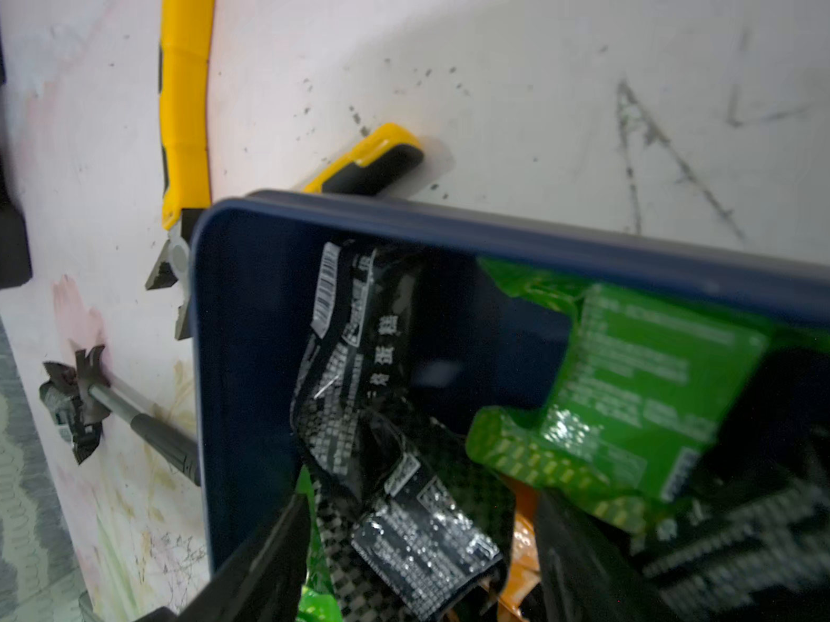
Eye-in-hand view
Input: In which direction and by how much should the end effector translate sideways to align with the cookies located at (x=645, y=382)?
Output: My estimate is 0.048 m right.
